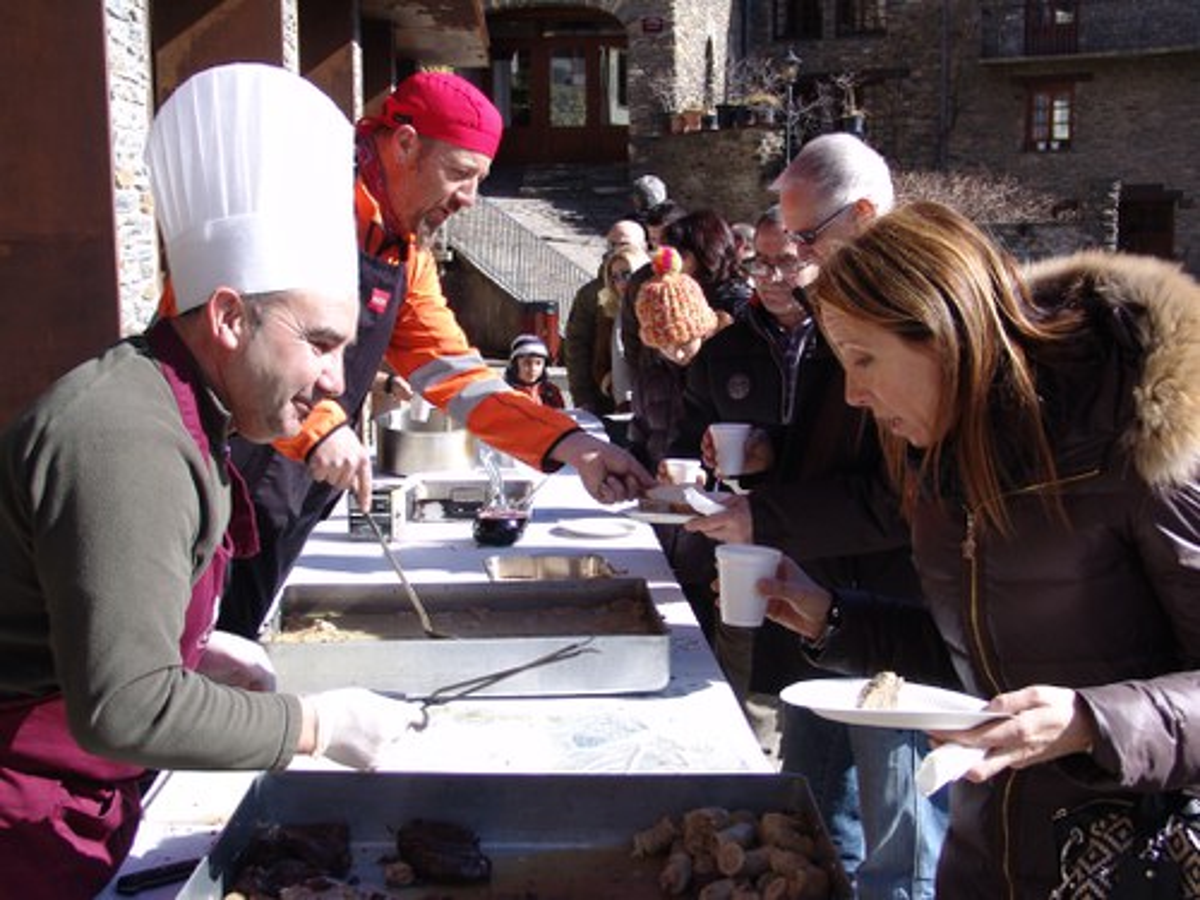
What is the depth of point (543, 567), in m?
3.369
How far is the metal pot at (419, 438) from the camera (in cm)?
478.5
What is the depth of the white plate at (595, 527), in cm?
389.5
